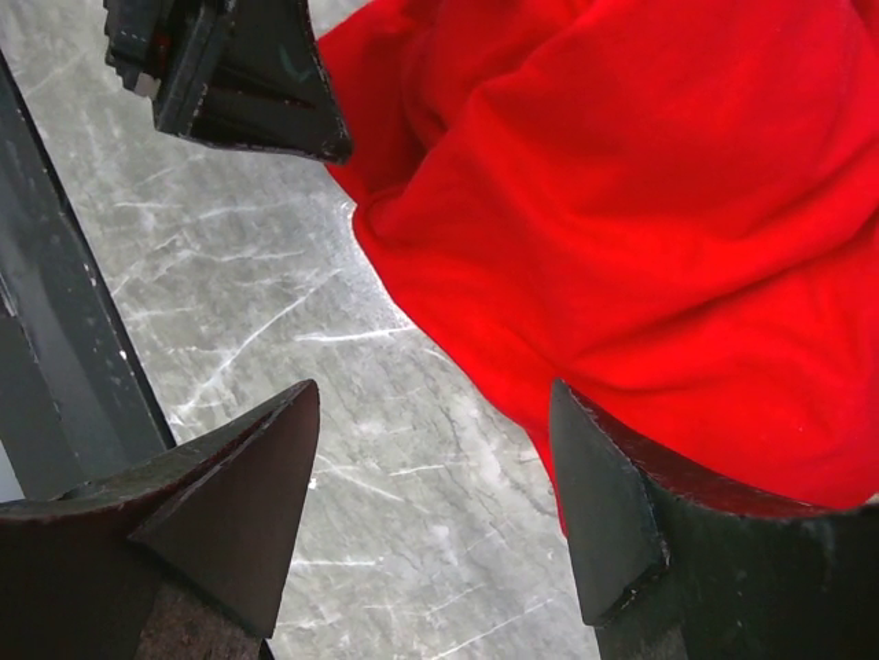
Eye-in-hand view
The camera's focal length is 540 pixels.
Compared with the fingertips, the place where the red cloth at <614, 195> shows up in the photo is higher.
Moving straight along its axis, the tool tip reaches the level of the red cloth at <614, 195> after 7.9 centimetres.
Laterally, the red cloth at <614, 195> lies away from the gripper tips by 6.3 centimetres to the right.
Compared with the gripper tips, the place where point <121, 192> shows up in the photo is higher.
